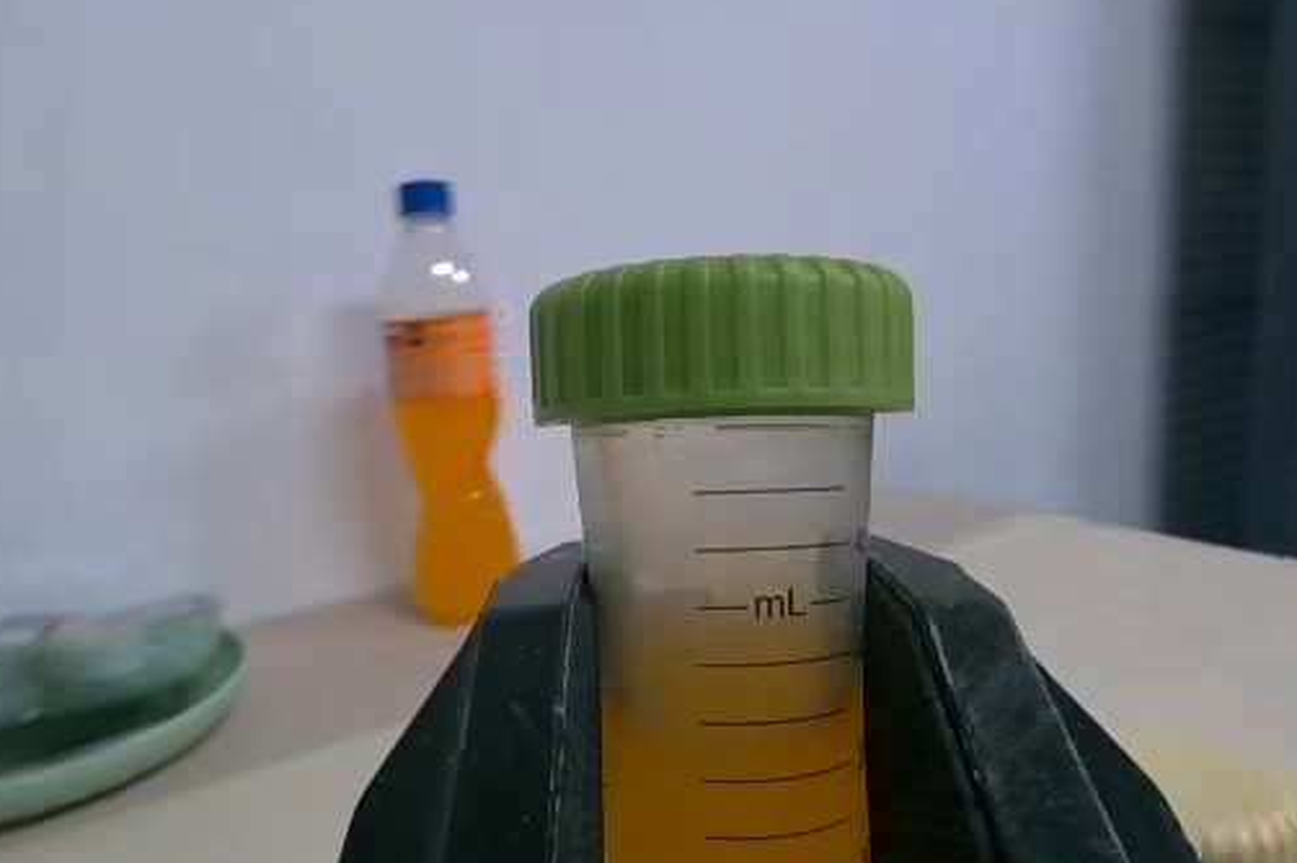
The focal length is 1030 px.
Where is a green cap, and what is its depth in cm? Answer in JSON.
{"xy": [693, 337], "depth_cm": 7.9}
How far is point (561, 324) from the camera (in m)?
0.09
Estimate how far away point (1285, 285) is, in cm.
99.2
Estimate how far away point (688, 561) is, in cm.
8.5
